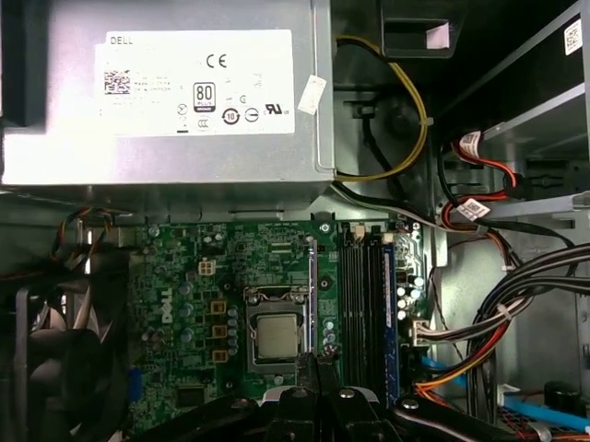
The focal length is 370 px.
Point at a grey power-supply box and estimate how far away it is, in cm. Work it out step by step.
Location: (167, 92)
Opposite edges: (26, 107), (332, 107)
Size in pixels = 332 - 26 = 306 px
Physical size ~ 11.9 cm
Distance = focal length * physical size / size in pixels = 370 * 11.9 / 306 = 14.4 cm
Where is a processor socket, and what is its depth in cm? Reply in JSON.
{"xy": [277, 334], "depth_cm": 27.6}
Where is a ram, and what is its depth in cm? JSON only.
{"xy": [312, 295], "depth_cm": 27.8}
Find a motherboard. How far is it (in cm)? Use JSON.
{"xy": [185, 305], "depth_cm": 27.6}
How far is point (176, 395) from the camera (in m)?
0.28
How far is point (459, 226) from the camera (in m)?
0.27
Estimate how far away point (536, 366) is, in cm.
30.5
